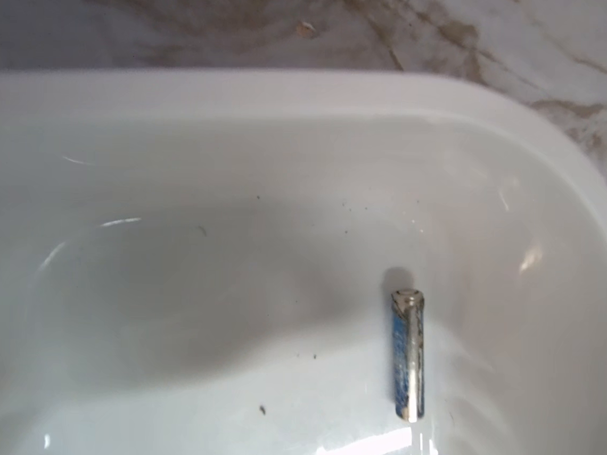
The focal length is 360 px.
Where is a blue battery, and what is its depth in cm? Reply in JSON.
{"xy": [409, 303], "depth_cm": 12.4}
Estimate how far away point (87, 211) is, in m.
0.104
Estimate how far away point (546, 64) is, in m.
0.123
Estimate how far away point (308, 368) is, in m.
0.125
